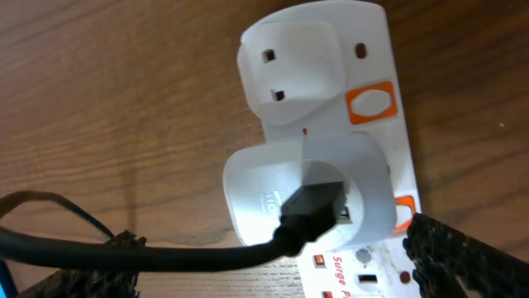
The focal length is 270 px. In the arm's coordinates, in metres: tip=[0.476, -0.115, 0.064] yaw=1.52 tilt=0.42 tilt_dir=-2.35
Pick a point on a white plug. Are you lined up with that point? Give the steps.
White plug: at (289, 57)
Going straight down, the gripper lands at: (273, 228)
Offset right in the image ≈ -0.001 m
Offset up in the image ≈ 0.071 m
Image right, in the arm's axes = (cos(yaw), sin(yaw)) = (cos(1.52), sin(1.52)) = (0.051, 0.999)
Image up, in the arm's axes = (-sin(yaw), cos(yaw)) = (-0.999, 0.051)
Move = offset right × image right + offset up × image up = -0.001 × (0.051, 0.999) + 0.071 × (-0.999, 0.051) = (-0.071, 0.003) m
Goal = tip + move = (0.476, -0.115) + (-0.071, 0.003) = (0.405, -0.112) m
Length of the move = √((-0.071)² + 0.003²) = 0.071 m
Lined up (within 0.02 m)? 0.071 ≥ 0.02, so no
